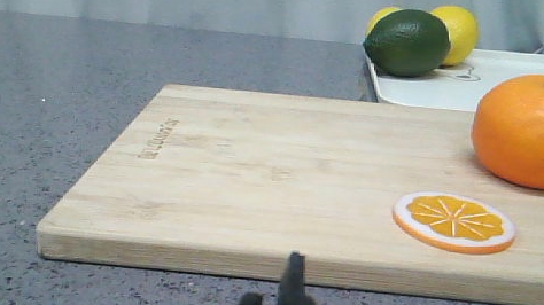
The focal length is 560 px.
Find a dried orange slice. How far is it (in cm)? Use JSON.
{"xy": [450, 221], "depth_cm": 27.5}
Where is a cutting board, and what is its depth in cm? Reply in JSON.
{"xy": [220, 181], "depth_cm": 30.5}
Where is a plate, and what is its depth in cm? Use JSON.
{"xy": [456, 88], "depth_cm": 57.1}
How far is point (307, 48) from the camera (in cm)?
70.0
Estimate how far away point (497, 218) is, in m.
0.283
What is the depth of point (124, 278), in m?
0.249
